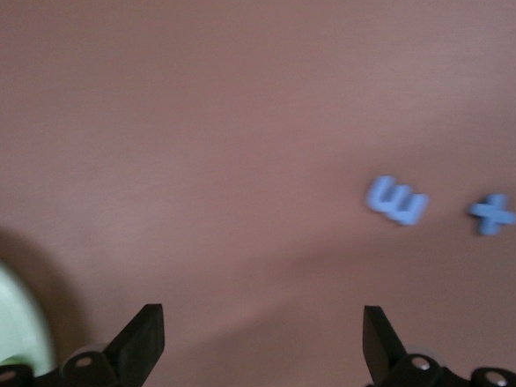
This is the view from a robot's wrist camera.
**Which direction along each gripper axis, and how far, to get the fingertips on the green plate seen at (x=26, y=342)?**
Left 17.5 cm; down 5.0 cm; forward 7.5 cm.

